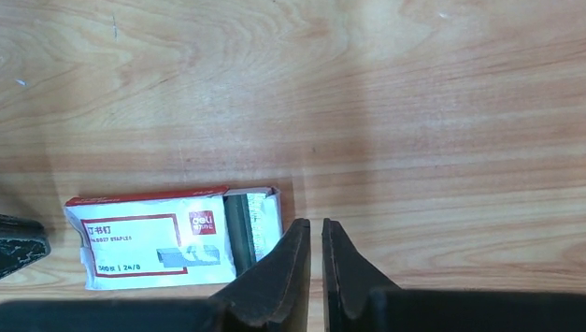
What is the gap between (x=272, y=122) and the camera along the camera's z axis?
0.522ft

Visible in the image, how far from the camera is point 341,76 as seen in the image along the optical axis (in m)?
0.151

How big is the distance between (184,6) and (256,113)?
0.047m

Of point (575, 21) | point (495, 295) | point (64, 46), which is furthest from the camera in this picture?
point (64, 46)

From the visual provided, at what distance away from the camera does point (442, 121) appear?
15.1 cm

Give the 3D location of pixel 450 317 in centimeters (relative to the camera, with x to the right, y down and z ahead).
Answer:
(1.3, 1.2, 3.1)

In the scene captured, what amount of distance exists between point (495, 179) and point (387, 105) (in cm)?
5.2

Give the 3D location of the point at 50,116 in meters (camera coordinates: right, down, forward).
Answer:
(-0.099, -0.020, 0.170)

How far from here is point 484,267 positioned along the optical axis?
0.163m

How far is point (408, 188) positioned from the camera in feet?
0.520

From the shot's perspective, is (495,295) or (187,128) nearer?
(495,295)

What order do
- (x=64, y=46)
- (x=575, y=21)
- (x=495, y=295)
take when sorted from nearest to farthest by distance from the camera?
(x=495, y=295) → (x=575, y=21) → (x=64, y=46)

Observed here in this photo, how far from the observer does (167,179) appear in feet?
0.559

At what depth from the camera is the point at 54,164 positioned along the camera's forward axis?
175 millimetres

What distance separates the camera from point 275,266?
98mm

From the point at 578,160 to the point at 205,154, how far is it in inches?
5.77

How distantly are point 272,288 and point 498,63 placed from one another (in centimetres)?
11.8

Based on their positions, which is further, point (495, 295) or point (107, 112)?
point (107, 112)

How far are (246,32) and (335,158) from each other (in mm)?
58

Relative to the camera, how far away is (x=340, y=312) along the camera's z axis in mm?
65

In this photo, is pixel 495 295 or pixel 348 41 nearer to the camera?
pixel 495 295

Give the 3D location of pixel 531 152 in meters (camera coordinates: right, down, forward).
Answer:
(0.092, -0.005, 0.149)

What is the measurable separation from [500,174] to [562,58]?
0.153ft
